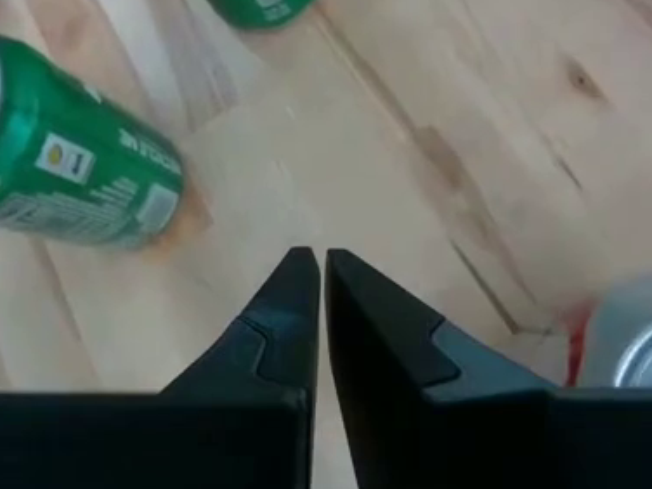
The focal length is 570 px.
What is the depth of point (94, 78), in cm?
31.5
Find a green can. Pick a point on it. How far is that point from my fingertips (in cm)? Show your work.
Where the fingertips would meet: at (332, 277), depth ~ 10.9 cm
Green can: at (6, 144), depth ~ 17.3 cm
Forward = object depth - fingertip depth = 17.3 - 10.9 = 6.4 cm
Right of the fingertips ~ -9.4 cm
Down from the fingertips ~ -3.0 cm
Distance = sqrt(forward**2 + right**2 + down**2) = sqrt(6.4**2 + (-9.4)**2 + (-3.0)**2) = 11.8 cm
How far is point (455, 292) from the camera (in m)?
0.234
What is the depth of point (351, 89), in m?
0.269
